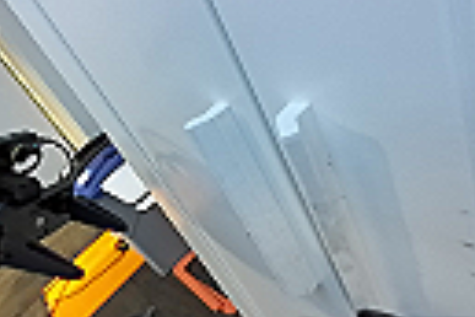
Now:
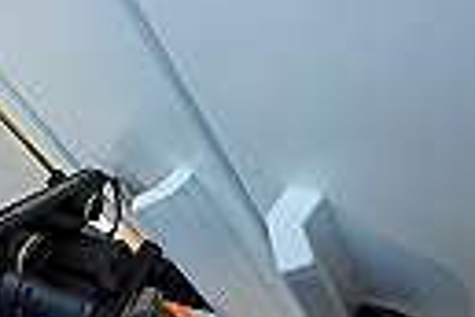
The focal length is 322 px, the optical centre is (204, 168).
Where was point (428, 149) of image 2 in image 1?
[351, 63]
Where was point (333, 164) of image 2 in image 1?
[311, 80]
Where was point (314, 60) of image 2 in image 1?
[301, 22]
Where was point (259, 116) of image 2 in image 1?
[273, 56]
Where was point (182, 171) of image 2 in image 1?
[220, 104]
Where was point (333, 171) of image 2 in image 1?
[311, 85]
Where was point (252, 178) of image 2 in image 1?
[267, 100]
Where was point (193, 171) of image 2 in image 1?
[229, 104]
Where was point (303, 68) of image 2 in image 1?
[296, 26]
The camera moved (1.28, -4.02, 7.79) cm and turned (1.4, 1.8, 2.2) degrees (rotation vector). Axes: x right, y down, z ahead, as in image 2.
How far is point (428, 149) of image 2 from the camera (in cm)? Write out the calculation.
Same point in image 1: (351, 63)
Lens distortion: small
Corrected for the turn = (351, 63) rotated by (-1.4, -1.8, -2.2) degrees = (334, 68)
Shift in x = 334 − 428 = -94 px
Pixels from centre = 334 − 204 = 130 px
Depth = (focal length × move right − pixels from centre × move ahead) / shift = (322 × 1.28 − 130 × 7.79) / (-94) = (412.16 − 1012.7) / (-94) = -600.54 / (-94) = 6.4 cm
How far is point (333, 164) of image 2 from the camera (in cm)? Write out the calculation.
Same point in image 1: (311, 80)
Lens distortion: small
Corrected for the turn = (311, 80) rotated by (-1.4, -1.8, -2.2) degrees = (296, 85)
Shift in y = 85 − 164 = -79 px
Pixels from centre = 85 − 168 = -83 px
Depth = (focal length × move down − pixels from centre × move ahead) / shift = (322 × (-4.02) − (-83) × 7.79) / (-79) = (-1294.44 − (-646.57)) / (-79) = -647.87 / (-79) = 8.2 cm
